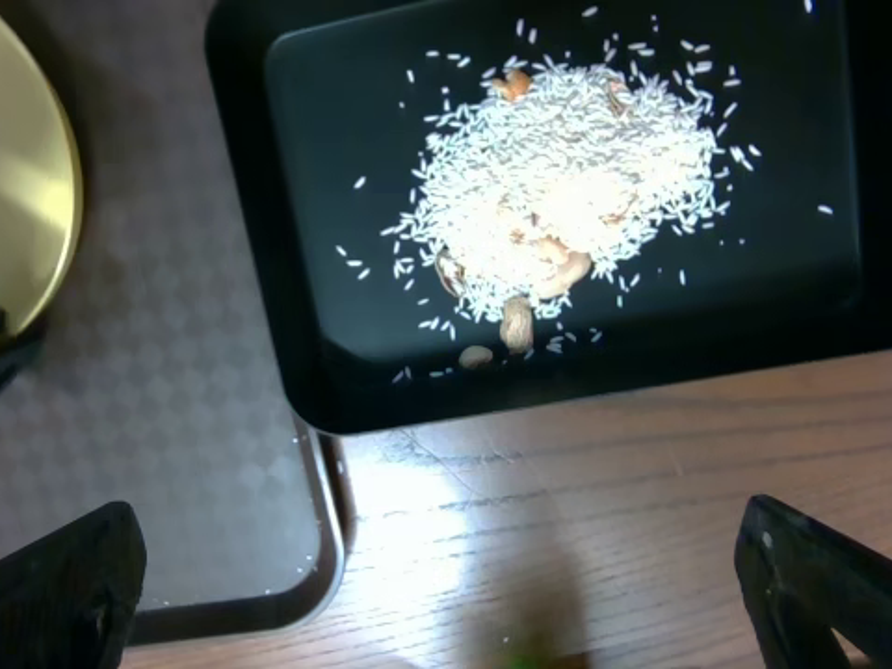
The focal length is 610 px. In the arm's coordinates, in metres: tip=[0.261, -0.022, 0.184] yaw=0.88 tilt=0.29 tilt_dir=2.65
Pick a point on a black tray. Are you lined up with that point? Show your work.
Black tray: pixel (814, 287)
Where the gripper would land: (454, 346)
Gap right in the picture ≈ 0.163 m
Gap up in the picture ≈ 0.029 m
Picture right, in the arm's axes = (cos(yaw), sin(yaw)) = (cos(0.88), sin(0.88)) = (0.637, 0.771)
Picture up, in the arm's axes = (-sin(yaw), cos(yaw)) = (-0.771, 0.637)
Move = gap right * picture right + gap up * picture up = 0.163 * (0.637, 0.771) + 0.029 * (-0.771, 0.637) = (0.081, 0.144) m
Goal = tip + move = (0.261, -0.022) + (0.081, 0.144) = (0.342, 0.122) m
Distance to move = sqrt(0.081^2 + 0.144^2) = 0.165 m
Lined up (within 0.02 m)? 0.165 >= 0.02, so no
